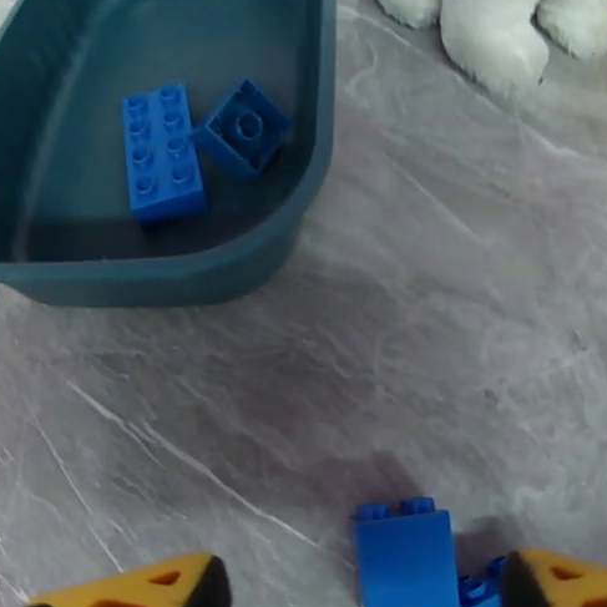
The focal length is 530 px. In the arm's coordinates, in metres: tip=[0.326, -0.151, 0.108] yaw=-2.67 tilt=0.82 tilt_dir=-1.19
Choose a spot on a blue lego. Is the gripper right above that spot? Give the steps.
Blue lego: at (405, 549)
Where the gripper would land: (351, 541)
Offset right in the picture ≈ 0.017 m
Offset up in the picture ≈ -0.003 m
Picture right, in the arm's axes = (cos(yaw), sin(yaw)) = (cos(-2.67), sin(-2.67)) = (-0.891, -0.454)
Picture up, in the arm's axes = (-sin(yaw), cos(yaw)) = (0.454, -0.891)
Move = offset right · picture right + offset up · picture up = 0.017 · (-0.891, -0.454) + (-0.003) · (0.454, -0.891) = (-0.017, -0.005) m
Goal = tip + move = (0.326, -0.151) + (-0.017, -0.005) = (0.309, -0.156) m
Distance to move = √((-0.017)² + (-0.005)²) = 0.018 m
Lined up (within 0.02 m)? 0.018 < 0.02, so yes
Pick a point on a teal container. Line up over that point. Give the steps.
Teal container: at (135, 9)
Where the gripper would land: (351, 541)
Offset right in the picture ≈ -0.139 m
Offset up in the picture ≈ 0.278 m
Picture right, in the arm's axes = (cos(yaw), sin(yaw)) = (cos(-2.67), sin(-2.67)) = (-0.891, -0.454)
Picture up, in the arm's axes = (-sin(yaw), cos(yaw)) = (0.454, -0.891)
Move = offset right · picture right + offset up · picture up = -0.139 · (-0.891, -0.454) + 0.278 · (0.454, -0.891) = (0.250, -0.185) m
Goal = tip + move = (0.326, -0.151) + (0.250, -0.185) = (0.576, -0.336) m
Distance to move = √(0.250² + (-0.185)²) = 0.311 m
Lined up before the move (within 0.02 m)? 0.311 ≥ 0.02, so no
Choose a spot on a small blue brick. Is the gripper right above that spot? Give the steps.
Small blue brick: at (246, 127)
Where the gripper would land: (351, 541)
Offset right in the picture ≈ -0.048 m
Offset up in the picture ≈ 0.165 m
Picture right, in the arm's axes = (cos(yaw), sin(yaw)) = (cos(-2.67), sin(-2.67)) = (-0.891, -0.454)
Picture up, in the arm's axes = (-sin(yaw), cos(yaw)) = (0.454, -0.891)
Move = offset right · picture right + offset up · picture up = -0.048 · (-0.891, -0.454) + 0.165 · (0.454, -0.891) = (0.118, -0.125) m
Goal = tip + move = (0.326, -0.151) + (0.118, -0.125) = (0.444, -0.276) m
Distance to move = √(0.118² + (-0.125)²) = 0.172 m
Lined up (within 0.02 m)? 0.172 ≥ 0.02, so no
